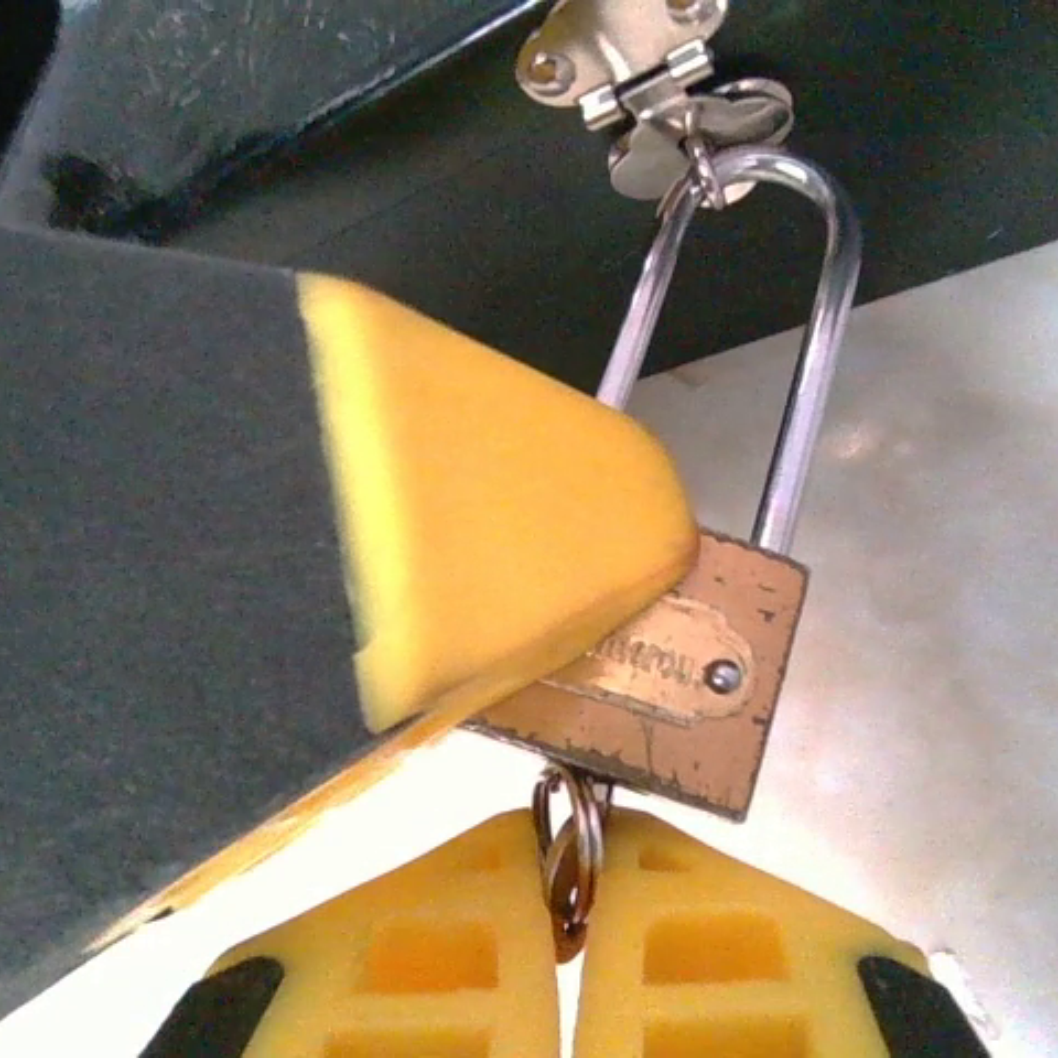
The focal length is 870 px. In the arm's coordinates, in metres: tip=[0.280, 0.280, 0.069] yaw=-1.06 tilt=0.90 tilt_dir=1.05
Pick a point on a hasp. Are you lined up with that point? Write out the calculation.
Hasp: at (624, 58)
Where the gripper would land if lowered straight down: (559, 865)
Offset right in the picture ≈ 0.020 m
Offset up in the picture ≈ 0.081 m
Picture right, in the arm's axes = (cos(yaw), sin(yaw)) = (cos(-1.06), sin(-1.06)) = (0.489, -0.872)
Picture up, in the arm's axes = (-sin(yaw), cos(yaw)) = (0.872, 0.489)
Move = offset right × picture right + offset up × picture up = 0.020 × (0.489, -0.872) + 0.081 × (0.872, 0.489) = (0.080, 0.022) m
New position = tip + move = (0.280, 0.280) + (0.080, 0.022) = (0.360, 0.302) m
Length of the move = √(0.080² + 0.022²) = 0.083 m
Lined up (within 0.02 m)? 0.083 ≥ 0.02, so no
